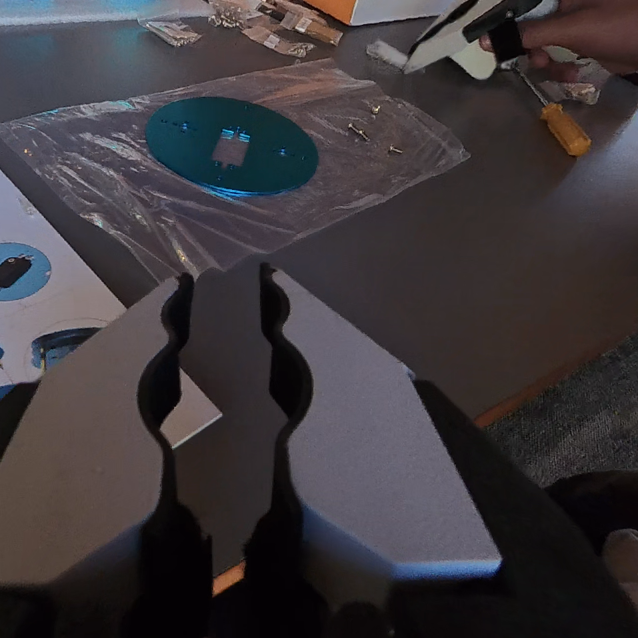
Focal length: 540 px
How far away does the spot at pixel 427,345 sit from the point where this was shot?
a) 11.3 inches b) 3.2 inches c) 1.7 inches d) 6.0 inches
a
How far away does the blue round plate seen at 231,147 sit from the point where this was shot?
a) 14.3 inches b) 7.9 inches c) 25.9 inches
a
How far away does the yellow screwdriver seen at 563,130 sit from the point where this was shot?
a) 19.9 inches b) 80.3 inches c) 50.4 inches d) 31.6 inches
a
